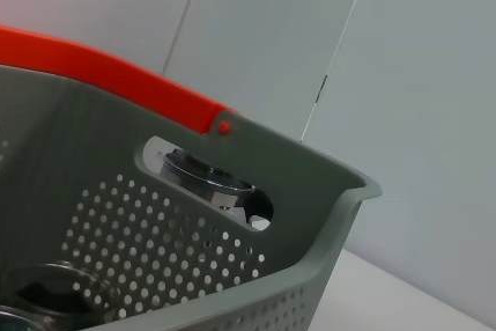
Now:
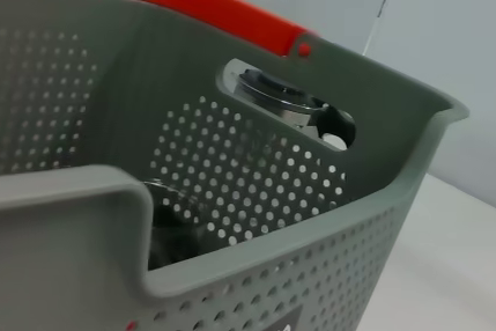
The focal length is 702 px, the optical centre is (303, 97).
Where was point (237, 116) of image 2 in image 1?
[155, 195]
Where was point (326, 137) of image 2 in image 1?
[253, 219]
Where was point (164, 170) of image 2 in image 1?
[76, 252]
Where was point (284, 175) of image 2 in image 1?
[201, 257]
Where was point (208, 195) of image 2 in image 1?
[121, 279]
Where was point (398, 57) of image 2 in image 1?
[335, 140]
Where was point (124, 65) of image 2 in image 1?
[38, 141]
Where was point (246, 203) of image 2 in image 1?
[161, 287]
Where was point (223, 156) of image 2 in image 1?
[139, 238]
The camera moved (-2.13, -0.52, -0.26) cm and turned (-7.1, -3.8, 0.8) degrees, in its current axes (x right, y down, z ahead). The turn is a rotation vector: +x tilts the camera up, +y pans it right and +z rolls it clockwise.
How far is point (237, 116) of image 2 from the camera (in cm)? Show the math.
Match in image 1: (155, 195)
Lens distortion: small
Without the rotation = (155, 195) rotated by (7.1, 3.8, -0.8) degrees = (205, 108)
Parallax in x = 205 - 237 = -32 px
Pixels from centre = 205 - 303 = -98 px
Depth = (focal length * move right - pixels from centre * move ahead) / parallax = (702 * (-2.13) - (-98) * (-0.26)) / (-32) = (-1495.26 - 25.48) / (-32) = -1520.74 / (-32) = 47.5 cm
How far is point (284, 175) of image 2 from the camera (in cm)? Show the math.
Match in image 1: (201, 257)
Lens distortion: small
Without the rotation = (201, 257) rotated by (7.1, 3.8, -0.8) degrees = (251, 168)
Parallax in x = 251 - 284 = -33 px
Pixels from centre = 251 - 303 = -52 px
Depth = (focal length * move right - pixels from centre * move ahead) / parallax = (702 * (-2.13) - (-52) * (-0.26)) / (-33) = (-1495.26 - 13.52) / (-33) = -1508.78 / (-33) = 45.7 cm
